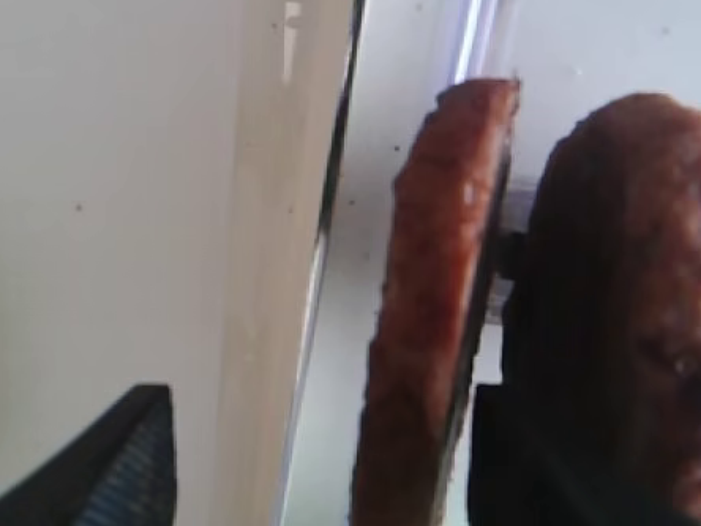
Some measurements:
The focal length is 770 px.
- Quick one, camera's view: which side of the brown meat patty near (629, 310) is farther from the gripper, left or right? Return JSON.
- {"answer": "right"}
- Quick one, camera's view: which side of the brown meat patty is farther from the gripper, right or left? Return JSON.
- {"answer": "right"}
